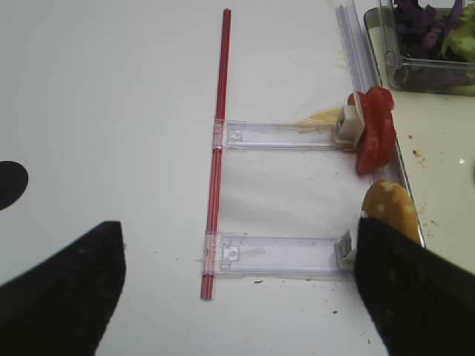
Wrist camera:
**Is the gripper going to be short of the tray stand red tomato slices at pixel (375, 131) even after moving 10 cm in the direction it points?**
Yes.

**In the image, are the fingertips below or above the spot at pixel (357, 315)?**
Above.

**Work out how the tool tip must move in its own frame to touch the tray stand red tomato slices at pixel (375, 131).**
Right 13.6 cm, then down 3.4 cm, then forward 24.0 cm.

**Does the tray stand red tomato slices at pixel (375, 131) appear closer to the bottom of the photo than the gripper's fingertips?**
No.

